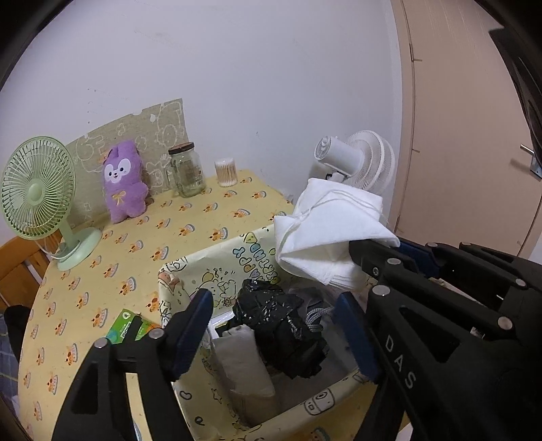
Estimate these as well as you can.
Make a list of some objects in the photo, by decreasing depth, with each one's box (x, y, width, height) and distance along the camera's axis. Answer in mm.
1. white fan: [314, 130, 81, 65], 621 mm
2. cotton swab container: [215, 158, 23, 29], 535 mm
3. glass jar: [165, 142, 41, 56], 483 mm
4. purple plush toy: [104, 140, 44, 83], 440 mm
5. green packet: [106, 309, 54, 35], 174 mm
6. black plastic bag: [228, 279, 99, 99], 143 mm

